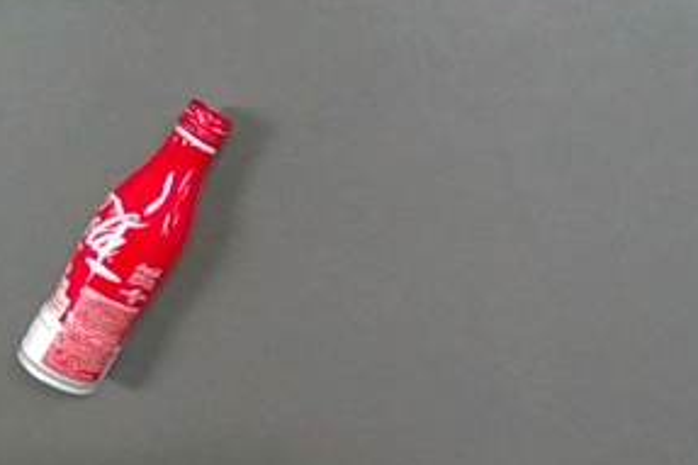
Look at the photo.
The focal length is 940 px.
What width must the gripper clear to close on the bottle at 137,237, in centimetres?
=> 5.0 centimetres
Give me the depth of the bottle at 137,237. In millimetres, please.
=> 530 millimetres
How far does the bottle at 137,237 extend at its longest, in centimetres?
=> 18.7 centimetres
